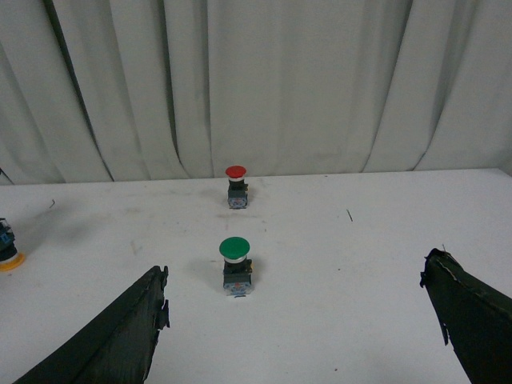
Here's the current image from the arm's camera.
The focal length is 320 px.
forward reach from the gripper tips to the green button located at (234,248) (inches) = 9.2
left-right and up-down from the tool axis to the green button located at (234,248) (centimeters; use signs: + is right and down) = (-3.7, 18.4)
